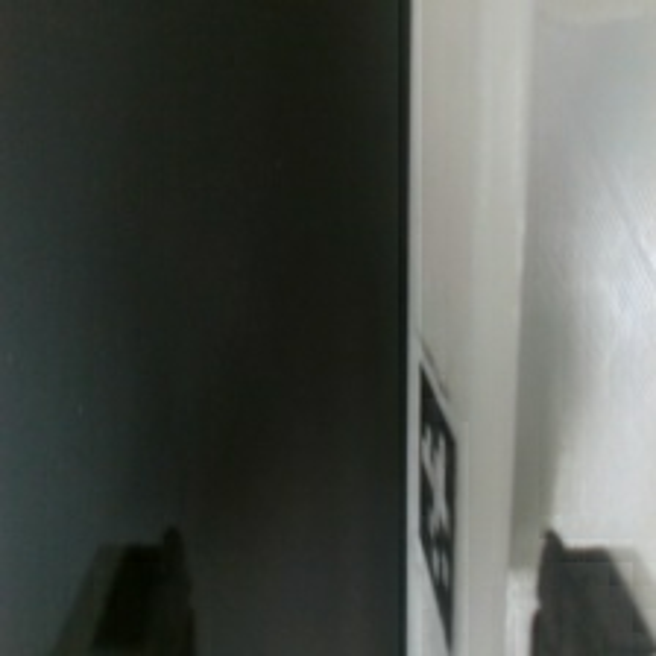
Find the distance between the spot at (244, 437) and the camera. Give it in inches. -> Somewhere near 3.9in.
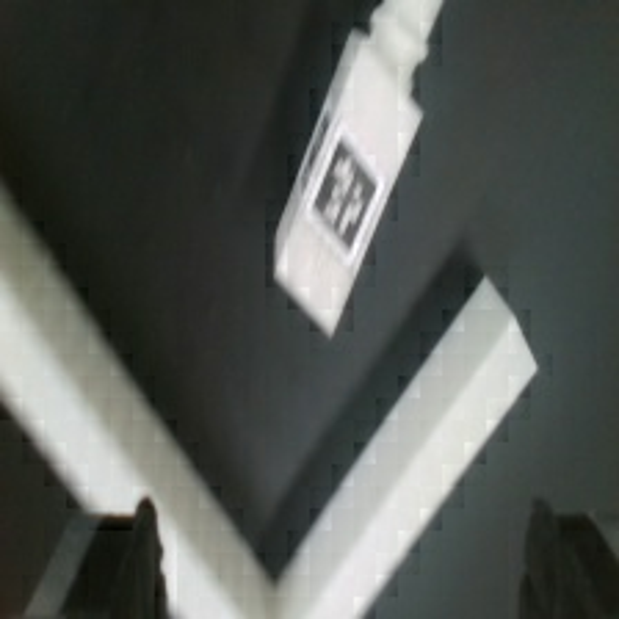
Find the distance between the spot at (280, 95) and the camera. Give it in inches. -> Somewhere near 7.6in.
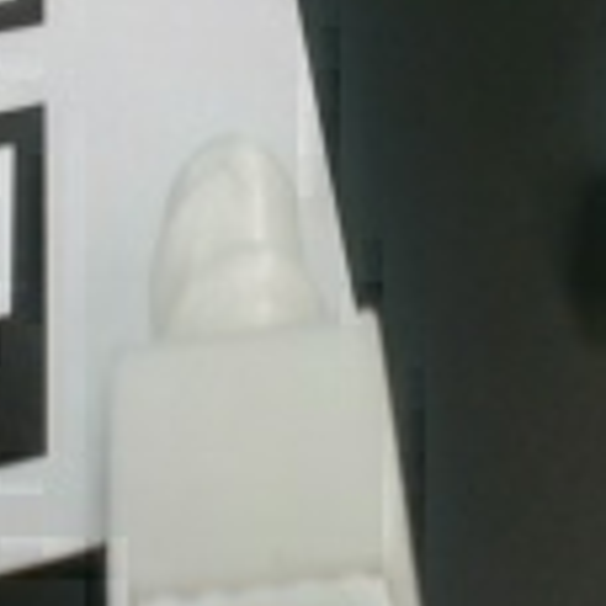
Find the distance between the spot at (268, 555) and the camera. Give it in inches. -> Somewhere near 3.2in.
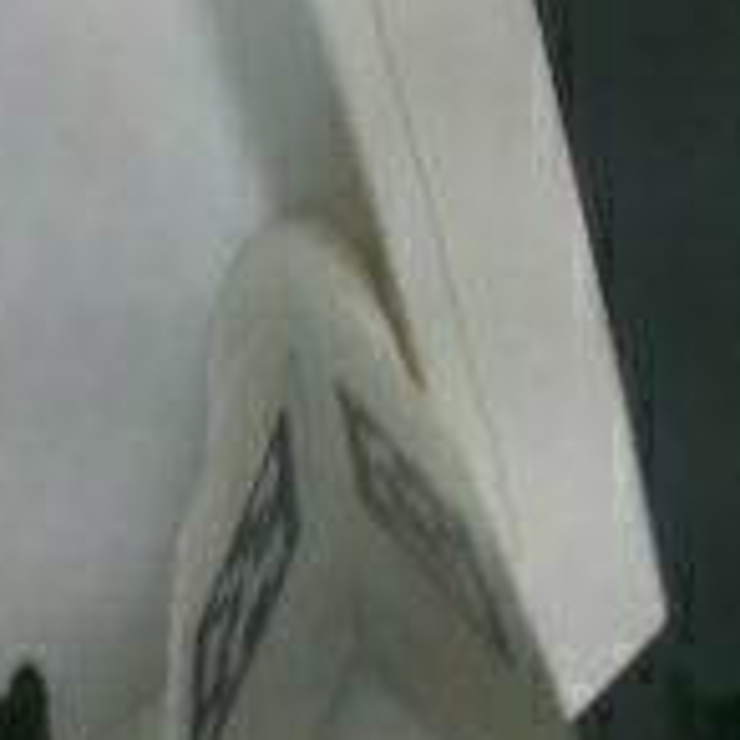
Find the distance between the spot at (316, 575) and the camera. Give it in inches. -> Somewhere near 2.9in.
